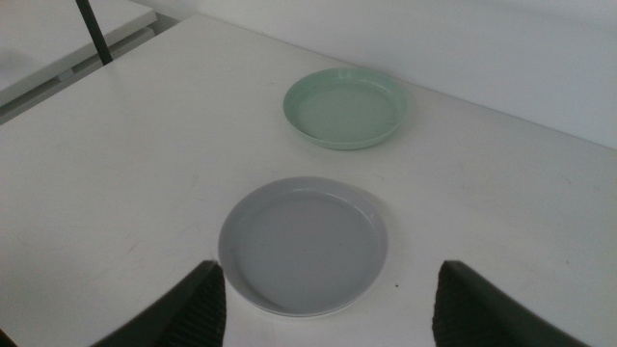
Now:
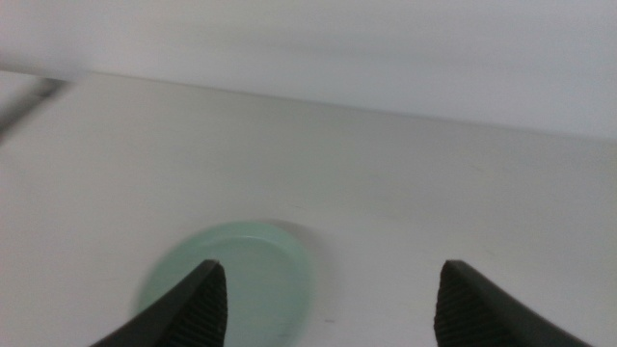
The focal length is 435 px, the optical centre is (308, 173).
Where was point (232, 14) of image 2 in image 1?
out of view
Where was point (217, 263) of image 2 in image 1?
on the gripper
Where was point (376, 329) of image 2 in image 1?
hidden
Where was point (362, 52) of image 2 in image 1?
[493, 45]
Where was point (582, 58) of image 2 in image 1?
out of view
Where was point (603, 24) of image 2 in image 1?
out of view
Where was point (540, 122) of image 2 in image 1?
out of view
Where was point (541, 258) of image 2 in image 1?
out of view
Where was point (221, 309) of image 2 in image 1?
on the gripper
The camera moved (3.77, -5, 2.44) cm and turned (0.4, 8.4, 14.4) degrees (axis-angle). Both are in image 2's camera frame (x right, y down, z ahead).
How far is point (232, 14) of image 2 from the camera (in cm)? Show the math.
Match in image 1: out of view, so can't triangulate
Depth ≈ 63.8 cm
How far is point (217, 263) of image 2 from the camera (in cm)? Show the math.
Match in image 1: it moves with the camera, so can't triangulate
Depth ≈ 11.2 cm
